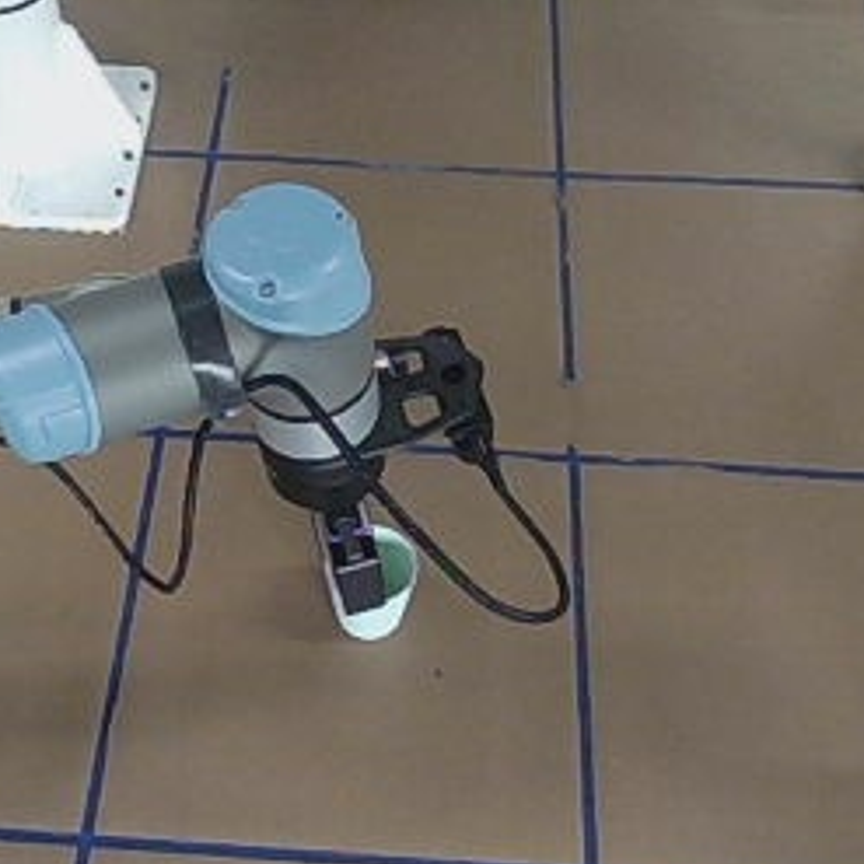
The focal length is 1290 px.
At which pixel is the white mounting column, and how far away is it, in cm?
(8, 117), 136.0 cm
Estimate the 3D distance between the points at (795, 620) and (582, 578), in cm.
19.0
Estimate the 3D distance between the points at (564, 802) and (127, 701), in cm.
37.1
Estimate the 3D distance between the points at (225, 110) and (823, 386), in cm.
74.6
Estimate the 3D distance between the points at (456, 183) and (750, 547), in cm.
54.0
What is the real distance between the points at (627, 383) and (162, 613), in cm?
51.8
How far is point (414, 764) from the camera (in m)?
1.060
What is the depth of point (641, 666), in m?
1.115
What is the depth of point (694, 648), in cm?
112.2
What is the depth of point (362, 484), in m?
0.755
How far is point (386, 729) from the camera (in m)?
1.076
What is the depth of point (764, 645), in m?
1.122
